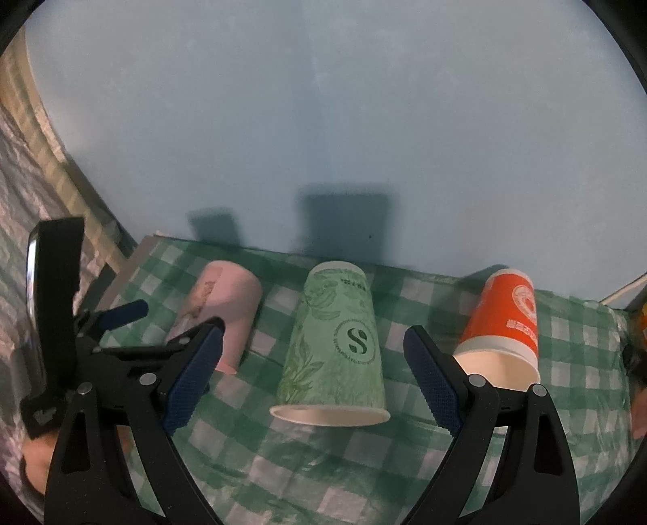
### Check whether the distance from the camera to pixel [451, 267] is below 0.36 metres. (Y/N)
Y

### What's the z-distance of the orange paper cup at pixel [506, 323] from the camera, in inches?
5.5

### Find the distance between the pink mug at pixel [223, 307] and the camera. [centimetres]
20.2

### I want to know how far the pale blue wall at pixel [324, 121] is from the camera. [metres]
0.165

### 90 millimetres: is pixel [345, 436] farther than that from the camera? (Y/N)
Y

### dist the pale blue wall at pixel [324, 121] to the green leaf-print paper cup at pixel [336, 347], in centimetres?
16.0

